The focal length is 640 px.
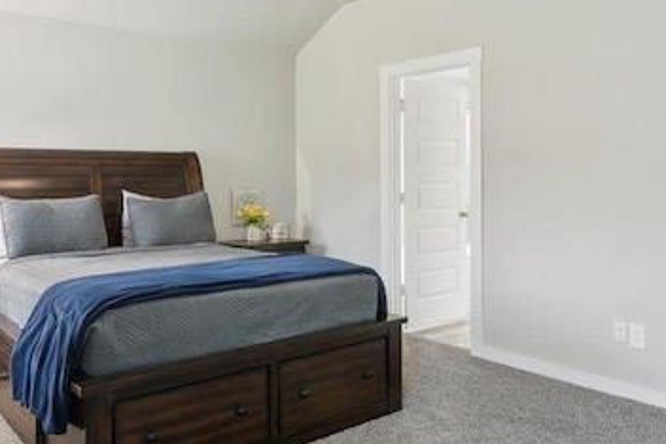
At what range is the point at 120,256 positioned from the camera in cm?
388

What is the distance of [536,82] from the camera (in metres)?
3.93

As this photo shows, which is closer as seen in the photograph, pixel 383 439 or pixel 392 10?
pixel 383 439

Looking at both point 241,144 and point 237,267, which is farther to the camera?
point 241,144

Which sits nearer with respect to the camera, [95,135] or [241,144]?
[95,135]

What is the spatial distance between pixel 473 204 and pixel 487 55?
1004mm

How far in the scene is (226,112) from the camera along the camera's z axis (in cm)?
545

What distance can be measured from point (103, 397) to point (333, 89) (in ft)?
12.0

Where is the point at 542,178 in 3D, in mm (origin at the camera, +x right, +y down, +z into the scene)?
(1294, -276, 3948)

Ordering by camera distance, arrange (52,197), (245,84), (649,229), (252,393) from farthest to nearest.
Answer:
1. (245,84)
2. (52,197)
3. (649,229)
4. (252,393)

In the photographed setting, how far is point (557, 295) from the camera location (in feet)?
12.9

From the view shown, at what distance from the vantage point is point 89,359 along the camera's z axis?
2.43 m

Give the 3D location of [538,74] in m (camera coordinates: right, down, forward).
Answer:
(1.28, -0.92, 3.91)

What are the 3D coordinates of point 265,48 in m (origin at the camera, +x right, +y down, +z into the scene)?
(-0.60, -1.56, 5.59)

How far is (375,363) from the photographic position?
332 cm

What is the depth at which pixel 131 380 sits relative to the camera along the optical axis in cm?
246

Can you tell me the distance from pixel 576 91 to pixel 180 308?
259 centimetres

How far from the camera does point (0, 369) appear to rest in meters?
3.29

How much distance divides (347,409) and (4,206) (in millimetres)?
2442

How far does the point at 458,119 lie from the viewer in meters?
5.45

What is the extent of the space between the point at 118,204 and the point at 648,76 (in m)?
3.60

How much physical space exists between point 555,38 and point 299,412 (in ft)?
8.58

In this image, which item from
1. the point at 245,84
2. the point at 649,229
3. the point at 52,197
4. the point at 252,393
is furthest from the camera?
the point at 245,84
